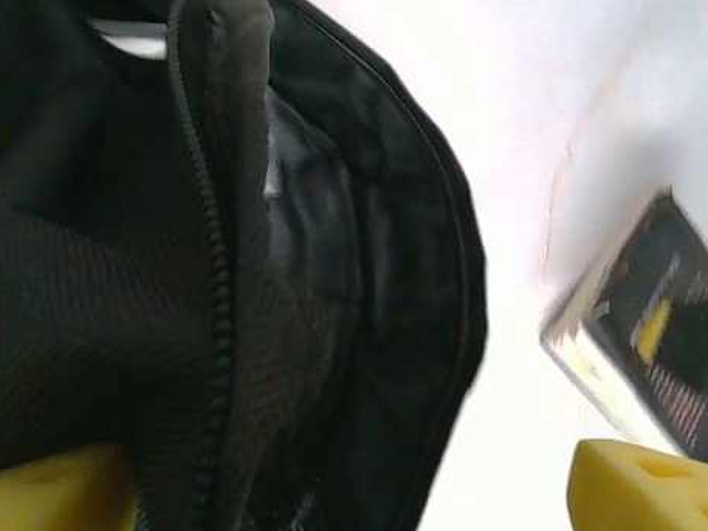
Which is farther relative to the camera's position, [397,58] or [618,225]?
[618,225]

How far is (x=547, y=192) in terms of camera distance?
38.8cm

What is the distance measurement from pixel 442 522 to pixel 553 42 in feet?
1.000

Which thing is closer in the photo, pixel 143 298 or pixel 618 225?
pixel 143 298

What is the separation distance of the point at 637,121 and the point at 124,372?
420mm

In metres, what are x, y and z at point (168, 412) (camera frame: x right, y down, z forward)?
(-0.025, 0.020, 0.083)

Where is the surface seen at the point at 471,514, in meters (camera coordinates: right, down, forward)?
(0.071, 0.151, 0.375)

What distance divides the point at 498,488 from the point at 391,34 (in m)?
0.279

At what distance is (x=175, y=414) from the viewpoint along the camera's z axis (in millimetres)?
82

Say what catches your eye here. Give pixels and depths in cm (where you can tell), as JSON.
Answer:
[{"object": "book", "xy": [642, 274], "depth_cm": 40.8}, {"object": "bag", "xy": [78, 262]}]

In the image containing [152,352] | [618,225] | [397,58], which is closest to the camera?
[152,352]

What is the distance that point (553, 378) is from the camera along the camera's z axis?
1.301 feet

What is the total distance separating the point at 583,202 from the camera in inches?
15.78

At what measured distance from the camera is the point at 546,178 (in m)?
0.387

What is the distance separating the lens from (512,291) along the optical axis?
14.95 inches

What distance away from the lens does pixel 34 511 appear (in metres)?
0.070

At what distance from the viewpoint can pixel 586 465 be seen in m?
0.089

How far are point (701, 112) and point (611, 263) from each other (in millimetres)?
149
